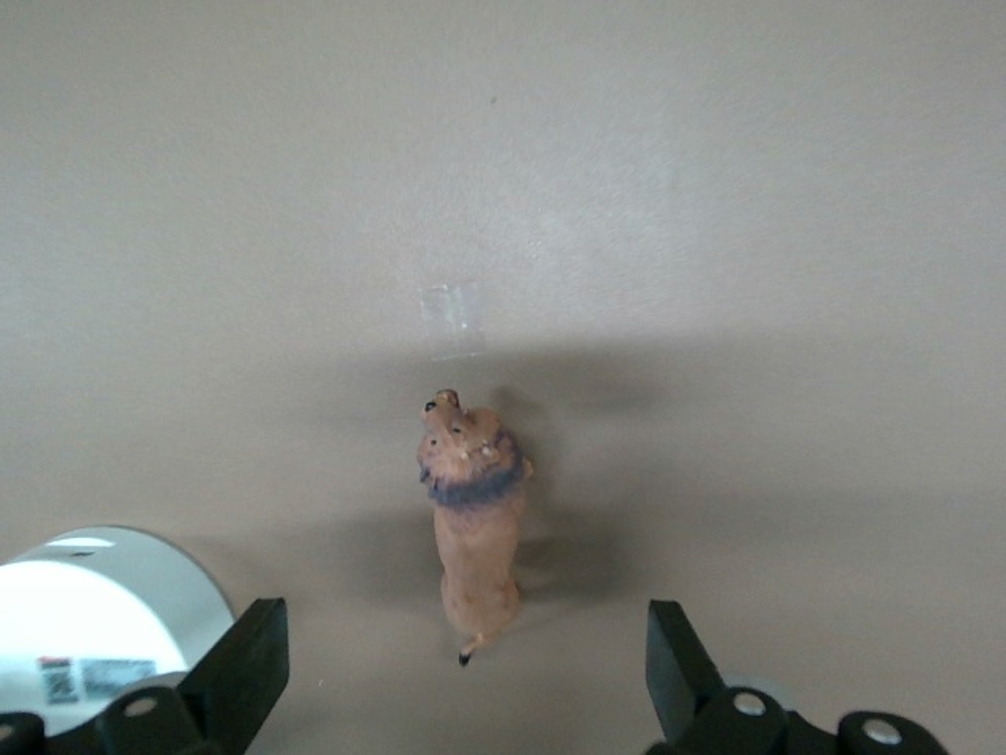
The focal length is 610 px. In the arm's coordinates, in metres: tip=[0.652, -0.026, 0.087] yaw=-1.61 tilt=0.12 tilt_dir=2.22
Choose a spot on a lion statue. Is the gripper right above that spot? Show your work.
Lion statue: at (472, 527)
Spot straight below the gripper: (491, 539)
Offset right in the image ≈ -0.005 m
Offset up in the image ≈ 0.006 m
Image right, in the arm's axes = (cos(yaw), sin(yaw)) = (cos(-1.61), sin(-1.61)) = (-0.039, -0.999)
Image up, in the arm's axes = (-sin(yaw), cos(yaw)) = (0.999, -0.039)
Move = offset right · image right + offset up · image up = -0.005 · (-0.039, -0.999) + 0.006 · (0.999, -0.039) = (0.006, 0.005) m
Goal = tip + move = (0.652, -0.026) + (0.006, 0.005) = (0.658, -0.021) m
Length of the move = √(0.006² + 0.005²) = 0.008 m
Lined up (within 0.02 m)? 0.008 < 0.02, so yes
